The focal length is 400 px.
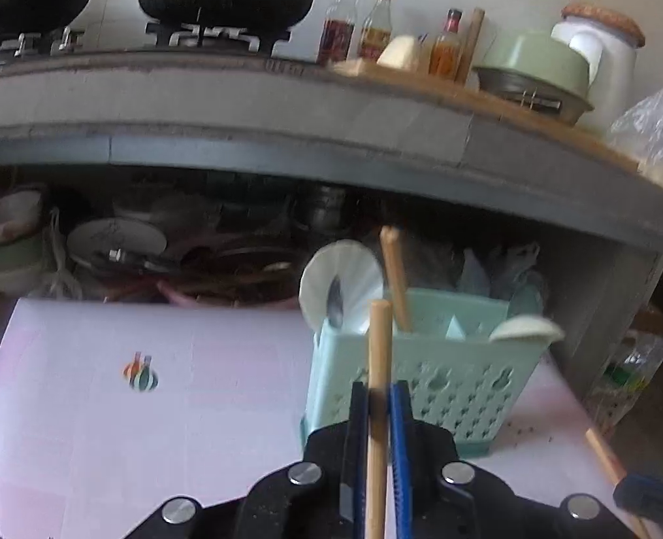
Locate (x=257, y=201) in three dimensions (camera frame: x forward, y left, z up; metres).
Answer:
(0.808, 0.154, 0.140)

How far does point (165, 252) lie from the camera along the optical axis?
2.215 feet

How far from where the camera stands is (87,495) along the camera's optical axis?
0.233 metres

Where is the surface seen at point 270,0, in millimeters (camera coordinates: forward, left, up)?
(438, 88, 353)

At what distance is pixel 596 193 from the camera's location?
1.390ft

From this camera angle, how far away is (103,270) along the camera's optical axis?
52.4 cm

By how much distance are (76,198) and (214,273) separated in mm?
529

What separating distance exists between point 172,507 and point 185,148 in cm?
38.6

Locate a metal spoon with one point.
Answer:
(335, 305)

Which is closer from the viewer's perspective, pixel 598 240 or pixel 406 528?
pixel 406 528

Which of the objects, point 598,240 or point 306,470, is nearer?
point 306,470

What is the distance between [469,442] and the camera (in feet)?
1.086

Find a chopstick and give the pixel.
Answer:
(376, 481)

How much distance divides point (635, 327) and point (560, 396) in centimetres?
56.6

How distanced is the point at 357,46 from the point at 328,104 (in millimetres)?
553

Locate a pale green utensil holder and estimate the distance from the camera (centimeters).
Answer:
(425, 377), 28.1 centimeters

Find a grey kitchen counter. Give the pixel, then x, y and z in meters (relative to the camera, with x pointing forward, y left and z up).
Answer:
[242,121], at (0.347, 0.083, 0.136)

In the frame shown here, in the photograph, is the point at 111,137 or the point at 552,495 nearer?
the point at 552,495

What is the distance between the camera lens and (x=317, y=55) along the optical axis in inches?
32.12

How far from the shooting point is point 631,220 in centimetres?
44.9

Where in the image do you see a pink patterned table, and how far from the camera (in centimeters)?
(112, 416), 31.0 centimeters

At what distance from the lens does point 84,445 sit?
0.898 feet
